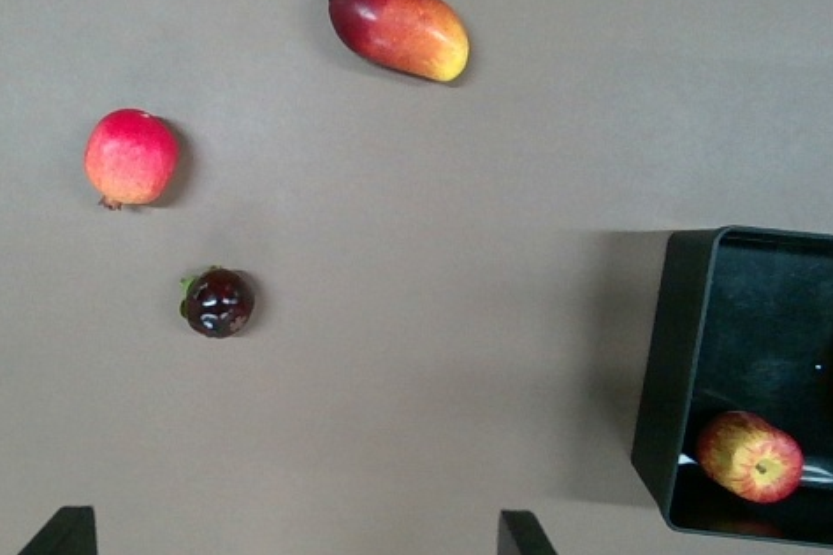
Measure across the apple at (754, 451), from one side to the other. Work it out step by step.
Actual size: about 6.5 cm
Edge pixels: (729, 492), (771, 425)
Apparent size = sqrt((771 - 729)^2 + (492 - 425)^2) = 79 px
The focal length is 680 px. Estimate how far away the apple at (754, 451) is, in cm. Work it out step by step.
Distance = focal length * actual size / apparent size = 680 * 6.5 / 79 = 55.9 cm
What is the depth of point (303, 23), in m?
0.589
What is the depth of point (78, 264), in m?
0.632
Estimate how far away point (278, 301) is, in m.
0.626
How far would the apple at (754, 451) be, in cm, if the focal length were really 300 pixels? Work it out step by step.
Distance = focal length * actual size / apparent size = 300 * 6.5 / 79 = 24.7 cm
